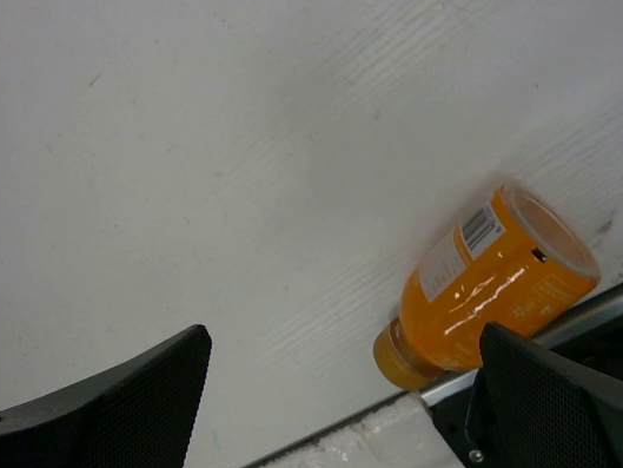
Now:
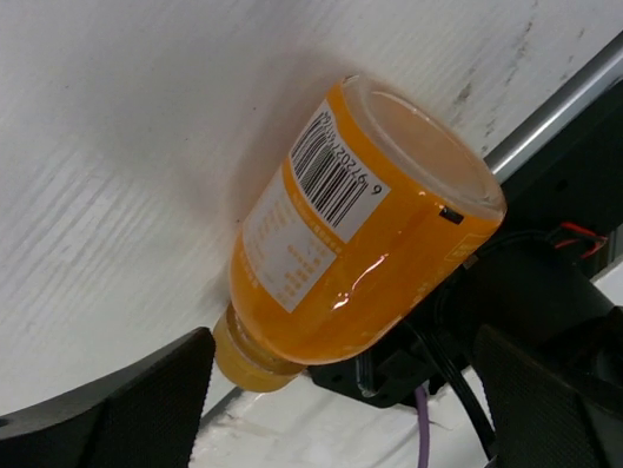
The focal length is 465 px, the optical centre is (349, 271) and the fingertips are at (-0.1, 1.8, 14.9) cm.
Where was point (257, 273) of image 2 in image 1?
[420, 277]
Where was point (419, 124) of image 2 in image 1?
[556, 227]
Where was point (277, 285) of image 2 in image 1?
[428, 284]
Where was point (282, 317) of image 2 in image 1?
[424, 307]
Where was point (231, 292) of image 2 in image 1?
[400, 305]
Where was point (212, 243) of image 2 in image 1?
[401, 281]
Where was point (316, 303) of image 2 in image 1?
[446, 299]
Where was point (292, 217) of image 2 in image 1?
[451, 245]
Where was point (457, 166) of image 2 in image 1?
[566, 247]
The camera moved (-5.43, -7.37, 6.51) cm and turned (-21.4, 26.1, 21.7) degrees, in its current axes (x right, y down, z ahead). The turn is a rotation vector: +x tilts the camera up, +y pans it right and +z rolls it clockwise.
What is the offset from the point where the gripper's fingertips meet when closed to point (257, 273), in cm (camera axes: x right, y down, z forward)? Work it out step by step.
Match in image 1: (420, 277)
Lens distortion: small
Without the rotation = (420, 277) rotated by (21.4, -26.1, -21.7) degrees = (163, 107)
Shift in y = 107 - 273 = -166 px
Pixels from centre = 107 - 271 = -164 px
Depth = (focal length · move down - pixels from centre · move ahead) / shift = (465 · (-7.37) - (-164) · 6.51) / (-166) = (-3427.05 - (-1067.64)) / (-166) = -2359.41 / (-166) = 14.2 cm
Right of the camera = (x - centre x) · depth / focal length = (257 - 349) · 14.2 / 465 = -2.8 cm
Down from the camera = (y - centre y) · depth / focal length = (273 - 271) · 14.2 / 465 = 0.1 cm
Offset = (right, down, depth) - fingertips = (-2.8, 0.1, 14.2) - (-0.1, 1.8, 14.9) = (-2.7, -1.7, -0.7) cm
Would the fingertips close on that exact spot? maybe
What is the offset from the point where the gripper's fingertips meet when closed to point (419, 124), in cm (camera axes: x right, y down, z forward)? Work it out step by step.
Match in image 1: (556, 227)
Lens distortion: small
Without the rotation = (556, 227) rotated by (21.4, -26.1, -21.7) degrees = (279, 9)
Shift in x = 279 - 419 = -140 px
Pixels from centre = 279 - 349 = -70 px
Depth = (focal length · move right - pixels from centre · move ahead) / shift = (465 · (-5.43) - (-70) · 6.51) / (-140) = (-2524.95 - (-455.7)) / (-140) = -2069.25 / (-140) = 14.8 cm
Right of the camera = (x - centre x) · depth / focal length = (419 - 349) · 14.8 / 465 = 2.2 cm
Down from the camera = (y - centre y) · depth / focal length = (124 - 271) · 14.8 / 465 = -4.7 cm
Offset = (right, down, depth) - fingertips = (2.2, -4.7, 14.8) - (-0.1, 1.8, 14.9) = (2.3, -6.5, -0.1) cm
Would the fingertips close on that exact spot? no
